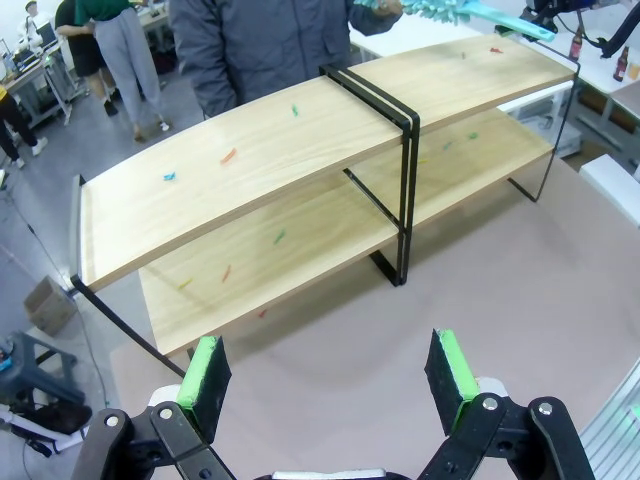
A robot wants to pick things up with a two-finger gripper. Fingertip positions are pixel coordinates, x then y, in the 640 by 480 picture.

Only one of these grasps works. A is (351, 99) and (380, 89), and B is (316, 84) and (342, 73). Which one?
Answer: A

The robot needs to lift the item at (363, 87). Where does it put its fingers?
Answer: [[361, 114], [401, 98]]

